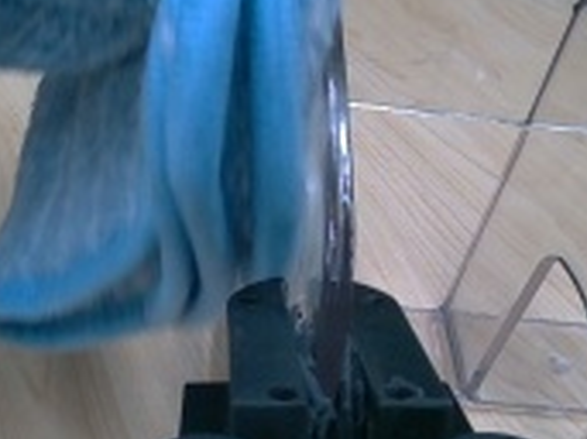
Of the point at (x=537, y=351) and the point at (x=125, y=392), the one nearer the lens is the point at (x=125, y=392).
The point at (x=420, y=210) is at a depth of 331 mm.
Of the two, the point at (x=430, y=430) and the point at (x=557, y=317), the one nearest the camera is the point at (x=430, y=430).
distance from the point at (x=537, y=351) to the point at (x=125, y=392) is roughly 149 mm
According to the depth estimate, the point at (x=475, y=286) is 299 mm from the camera.
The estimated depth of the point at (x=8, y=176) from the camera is 303 mm.
